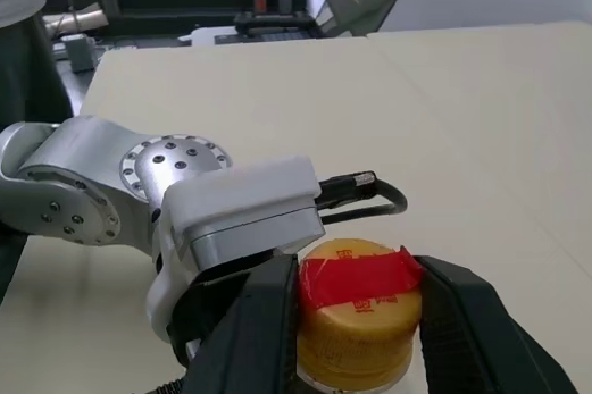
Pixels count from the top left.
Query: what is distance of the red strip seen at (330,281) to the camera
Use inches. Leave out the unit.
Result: 3.6
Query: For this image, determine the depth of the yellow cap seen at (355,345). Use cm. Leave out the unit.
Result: 8.4
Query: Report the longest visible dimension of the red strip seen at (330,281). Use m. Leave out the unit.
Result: 0.025
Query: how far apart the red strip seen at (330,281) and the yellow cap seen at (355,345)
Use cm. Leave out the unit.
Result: 1.4
